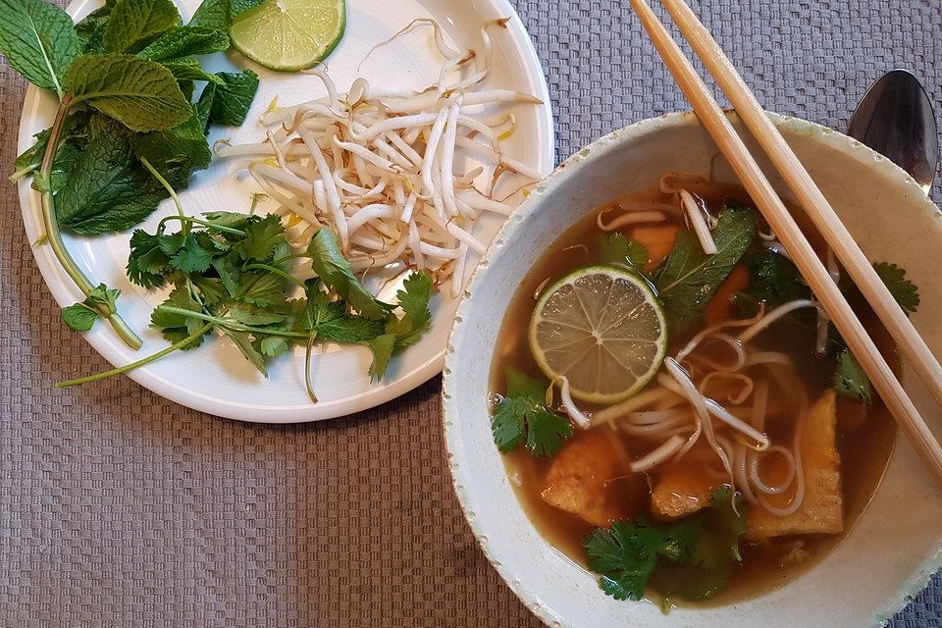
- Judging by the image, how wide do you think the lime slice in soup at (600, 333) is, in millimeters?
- The width across the lime slice in soup at (600, 333) works out to 48 mm.
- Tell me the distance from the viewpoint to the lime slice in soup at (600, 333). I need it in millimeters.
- The lime slice in soup at (600, 333) appears at a camera distance of 337 mm.
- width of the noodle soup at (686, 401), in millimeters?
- The physical width of the noodle soup at (686, 401) comes out to 148 mm.
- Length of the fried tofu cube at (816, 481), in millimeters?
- Measured along its longest side, the fried tofu cube at (816, 481) is about 52 mm.
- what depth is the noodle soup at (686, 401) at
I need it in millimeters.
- From the viewpoint of this photo, the noodle soup at (686, 401) is 340 mm away.
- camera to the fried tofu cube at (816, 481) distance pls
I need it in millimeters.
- The range from the camera to the fried tofu cube at (816, 481) is 331 mm.
